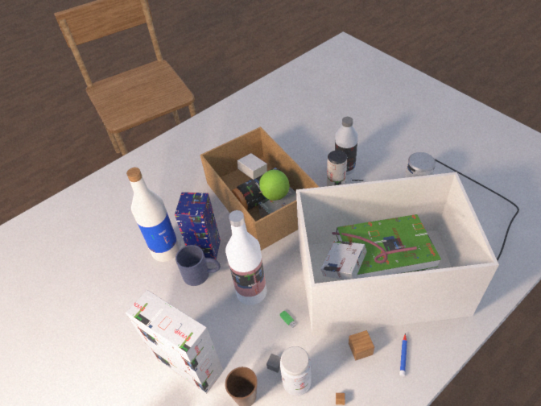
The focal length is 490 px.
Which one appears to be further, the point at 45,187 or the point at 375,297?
the point at 45,187

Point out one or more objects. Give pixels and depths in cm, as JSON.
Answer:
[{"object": "box", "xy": [344, 260], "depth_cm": 106.6}, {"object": "cup", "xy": [241, 386], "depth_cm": 106.5}, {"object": "block", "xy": [274, 362], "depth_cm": 107.5}, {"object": "mug", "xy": [191, 259], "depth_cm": 127.1}]

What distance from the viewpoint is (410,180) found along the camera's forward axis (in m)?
1.135

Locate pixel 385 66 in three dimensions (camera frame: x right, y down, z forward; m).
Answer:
(0.423, -0.503, 1.790)

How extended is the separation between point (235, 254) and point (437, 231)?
0.576 metres

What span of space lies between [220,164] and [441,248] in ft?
2.168

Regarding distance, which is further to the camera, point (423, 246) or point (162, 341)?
point (423, 246)

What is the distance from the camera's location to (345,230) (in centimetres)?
114.5

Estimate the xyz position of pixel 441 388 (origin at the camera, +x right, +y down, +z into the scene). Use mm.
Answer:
(366, 397, 1036)

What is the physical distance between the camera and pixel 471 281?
3.315ft

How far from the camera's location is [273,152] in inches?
56.55

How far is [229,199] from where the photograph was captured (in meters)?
1.326

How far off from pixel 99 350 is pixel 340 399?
1.852ft

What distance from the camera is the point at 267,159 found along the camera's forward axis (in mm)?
1504

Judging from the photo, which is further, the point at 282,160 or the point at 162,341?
the point at 282,160

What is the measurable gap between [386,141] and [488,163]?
30.8 cm

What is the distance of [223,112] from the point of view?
1.684 metres

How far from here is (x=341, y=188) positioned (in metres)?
1.136
